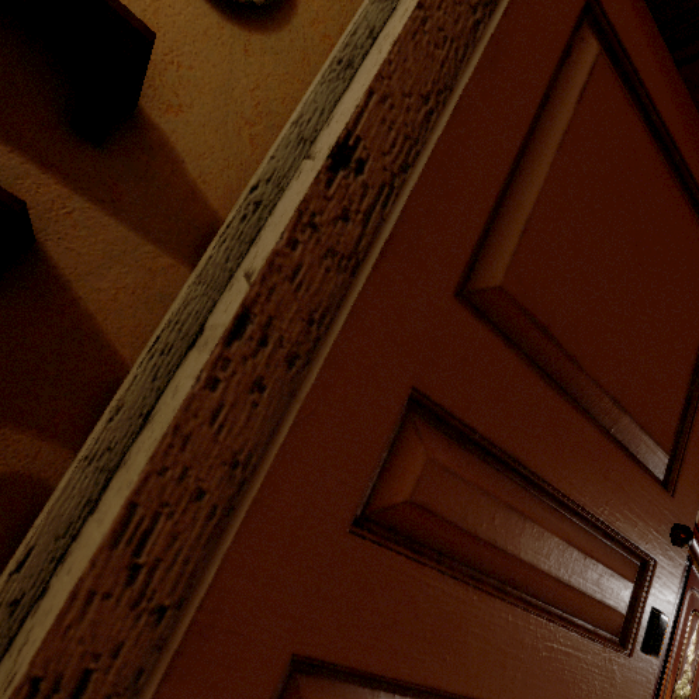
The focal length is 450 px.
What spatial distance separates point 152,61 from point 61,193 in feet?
1.30

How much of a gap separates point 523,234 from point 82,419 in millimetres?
992

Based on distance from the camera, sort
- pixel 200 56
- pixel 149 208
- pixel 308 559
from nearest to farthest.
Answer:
pixel 308 559, pixel 149 208, pixel 200 56

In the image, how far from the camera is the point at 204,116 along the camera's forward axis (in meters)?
1.18

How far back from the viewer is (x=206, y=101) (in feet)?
3.87

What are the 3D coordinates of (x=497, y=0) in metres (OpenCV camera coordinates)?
(0.25, -0.58, 0.78)

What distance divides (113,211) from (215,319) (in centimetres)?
66

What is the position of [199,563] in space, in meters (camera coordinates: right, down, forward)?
(-0.17, 0.24, 0.50)

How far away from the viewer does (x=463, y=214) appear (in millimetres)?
684

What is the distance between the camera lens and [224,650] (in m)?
0.48

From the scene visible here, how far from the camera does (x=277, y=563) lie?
514 mm

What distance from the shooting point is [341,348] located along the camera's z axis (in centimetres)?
57

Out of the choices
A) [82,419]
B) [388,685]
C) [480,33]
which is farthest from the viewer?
[82,419]

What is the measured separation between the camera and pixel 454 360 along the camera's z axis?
67cm

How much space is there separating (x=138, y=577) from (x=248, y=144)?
1101 mm

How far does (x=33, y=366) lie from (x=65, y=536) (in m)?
0.56

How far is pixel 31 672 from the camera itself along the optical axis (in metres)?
0.42

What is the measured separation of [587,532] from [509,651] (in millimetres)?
294

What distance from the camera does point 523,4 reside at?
0.76 metres

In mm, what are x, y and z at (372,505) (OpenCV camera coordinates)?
(31, 216, 608)

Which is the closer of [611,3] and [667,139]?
[611,3]

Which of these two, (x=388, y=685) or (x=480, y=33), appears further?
(x=480, y=33)
